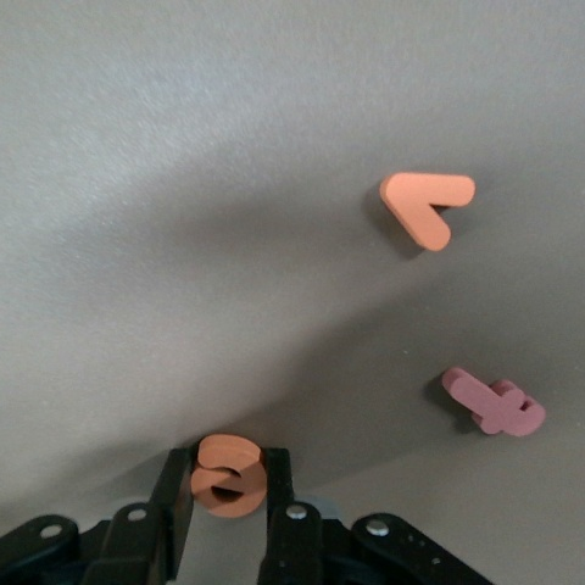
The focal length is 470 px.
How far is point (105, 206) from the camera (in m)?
0.141
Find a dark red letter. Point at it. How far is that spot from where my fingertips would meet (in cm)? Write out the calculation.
Where the fingertips would meet: at (227, 476), depth ≈ 16.4 cm
Dark red letter: at (491, 406), depth ≈ 15.0 cm
Forward = object depth − fingertip depth = 15.0 − 16.4 = -1.4 cm
Right of the fingertips ≈ 8.5 cm
Down from the fingertips ≈ -2.8 cm
Straight-line distance = √(forward² + right² + down²) = √((-1.4)² + 8.5² + (-2.8)²) = 9.1 cm
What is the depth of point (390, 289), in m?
0.148
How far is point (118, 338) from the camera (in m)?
0.149
